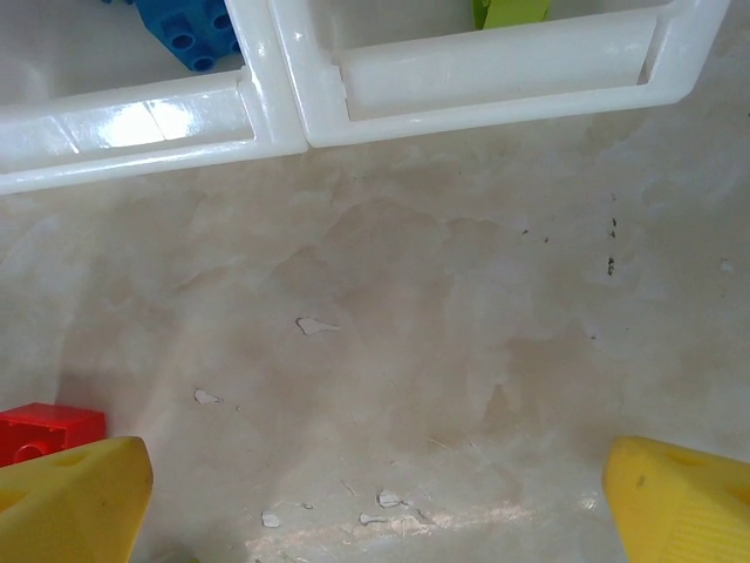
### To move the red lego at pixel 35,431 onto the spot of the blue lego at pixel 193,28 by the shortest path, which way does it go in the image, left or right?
right

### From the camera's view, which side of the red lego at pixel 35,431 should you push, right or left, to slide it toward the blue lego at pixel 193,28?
left

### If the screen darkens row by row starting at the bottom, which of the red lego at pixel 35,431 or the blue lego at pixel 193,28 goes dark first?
the red lego

